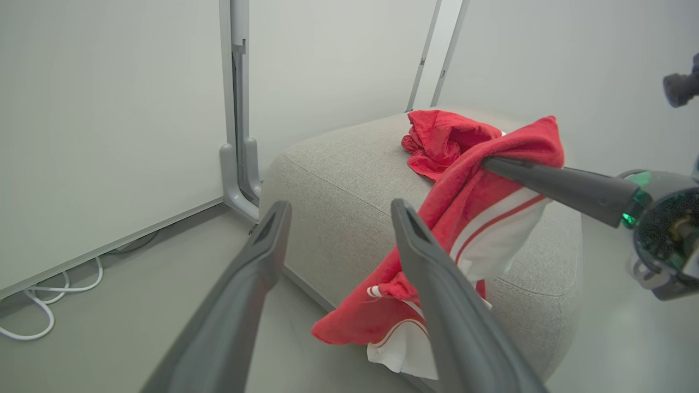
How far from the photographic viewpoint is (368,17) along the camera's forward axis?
37.20 inches

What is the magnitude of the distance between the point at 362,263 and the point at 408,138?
25.4 centimetres

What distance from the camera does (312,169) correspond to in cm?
48.2

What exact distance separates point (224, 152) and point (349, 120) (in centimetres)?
57.4

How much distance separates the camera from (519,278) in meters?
0.320

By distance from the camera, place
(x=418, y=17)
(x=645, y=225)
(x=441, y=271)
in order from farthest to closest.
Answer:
(x=418, y=17)
(x=645, y=225)
(x=441, y=271)

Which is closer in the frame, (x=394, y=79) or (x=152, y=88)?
(x=152, y=88)

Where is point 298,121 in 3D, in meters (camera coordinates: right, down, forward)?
(-0.176, -0.232, 0.916)

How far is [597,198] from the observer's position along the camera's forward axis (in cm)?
14.0

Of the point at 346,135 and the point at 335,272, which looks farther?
the point at 346,135

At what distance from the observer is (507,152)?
17.4 centimetres

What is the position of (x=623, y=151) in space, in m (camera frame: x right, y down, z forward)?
(1.107, -0.151, 1.030)

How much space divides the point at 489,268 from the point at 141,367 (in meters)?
0.608

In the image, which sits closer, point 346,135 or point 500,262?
point 500,262

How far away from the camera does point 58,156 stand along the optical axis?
45.0 cm

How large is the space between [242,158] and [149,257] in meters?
0.356

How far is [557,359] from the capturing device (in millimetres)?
311

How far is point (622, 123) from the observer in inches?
39.46

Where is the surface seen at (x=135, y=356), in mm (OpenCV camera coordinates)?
(-399, 312, 473)

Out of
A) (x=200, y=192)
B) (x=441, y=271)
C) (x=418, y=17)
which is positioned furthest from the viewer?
(x=418, y=17)

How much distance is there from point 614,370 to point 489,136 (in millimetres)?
641

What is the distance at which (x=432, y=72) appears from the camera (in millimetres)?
1392

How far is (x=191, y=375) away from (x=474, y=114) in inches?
45.68
